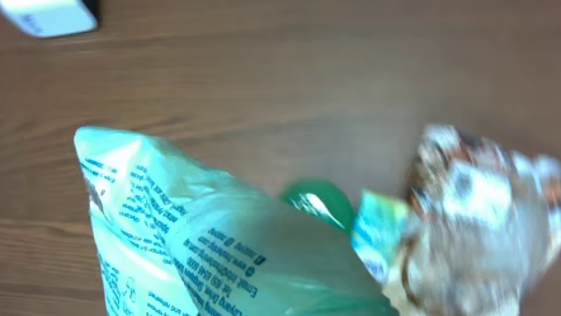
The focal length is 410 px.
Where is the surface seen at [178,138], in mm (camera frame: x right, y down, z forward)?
(-111, -20, 445)

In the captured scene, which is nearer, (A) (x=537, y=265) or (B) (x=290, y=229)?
(B) (x=290, y=229)

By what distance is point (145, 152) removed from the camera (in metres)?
0.11

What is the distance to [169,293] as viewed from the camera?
97 millimetres

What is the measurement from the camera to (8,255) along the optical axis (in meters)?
0.45

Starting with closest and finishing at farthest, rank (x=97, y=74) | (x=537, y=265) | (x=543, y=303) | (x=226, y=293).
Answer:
(x=226, y=293) < (x=537, y=265) < (x=543, y=303) < (x=97, y=74)

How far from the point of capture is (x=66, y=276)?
43.8 cm

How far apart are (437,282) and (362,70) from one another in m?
0.22

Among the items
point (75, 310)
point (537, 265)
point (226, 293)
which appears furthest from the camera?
point (75, 310)

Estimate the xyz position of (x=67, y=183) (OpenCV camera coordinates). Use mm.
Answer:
(-241, 29, 456)

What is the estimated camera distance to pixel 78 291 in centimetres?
43.3

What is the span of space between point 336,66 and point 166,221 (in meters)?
0.36

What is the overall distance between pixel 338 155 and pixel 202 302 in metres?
0.35

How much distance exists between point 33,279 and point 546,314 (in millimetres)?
520

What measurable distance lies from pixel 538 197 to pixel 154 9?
43.0 cm

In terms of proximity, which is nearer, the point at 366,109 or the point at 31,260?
the point at 366,109

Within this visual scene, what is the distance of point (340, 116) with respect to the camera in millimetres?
423

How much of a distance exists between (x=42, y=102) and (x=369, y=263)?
0.41m

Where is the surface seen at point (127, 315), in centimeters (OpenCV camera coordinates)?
(-4.2, 4.3, 11.0)

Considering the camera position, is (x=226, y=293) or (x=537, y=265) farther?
(x=537, y=265)

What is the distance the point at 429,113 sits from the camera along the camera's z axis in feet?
1.34

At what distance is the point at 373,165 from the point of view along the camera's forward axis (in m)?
0.41

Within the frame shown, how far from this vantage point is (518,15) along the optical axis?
1.353ft
